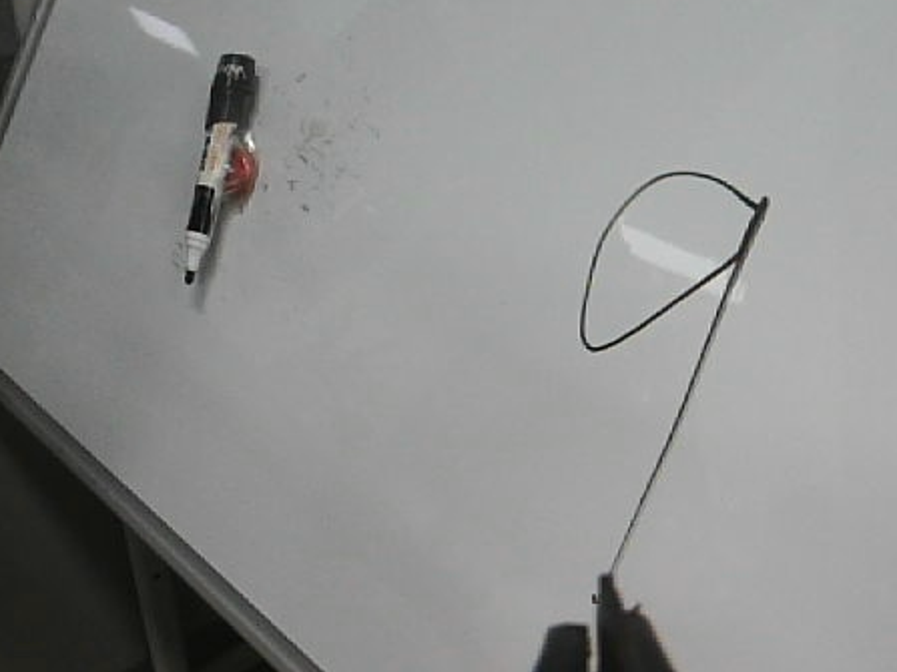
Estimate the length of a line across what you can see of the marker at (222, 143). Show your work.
Real size ≈ 11.8 cm
Endpoints: (203, 254), (239, 54)
Apparent size = √((239 - 203)² + (254 - 54)²) = 203 px
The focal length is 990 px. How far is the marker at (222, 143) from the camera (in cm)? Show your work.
Distance from the camera = focal length · real size / apparent size = 990 · 11.8 / 203 = 57.5 cm
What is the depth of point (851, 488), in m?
0.399
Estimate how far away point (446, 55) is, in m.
0.532
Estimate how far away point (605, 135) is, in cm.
47.9
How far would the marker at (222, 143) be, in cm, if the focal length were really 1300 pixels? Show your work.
Distance from the camera = focal length · real size / apparent size = 1300 · 11.8 / 203 = 75.6 cm
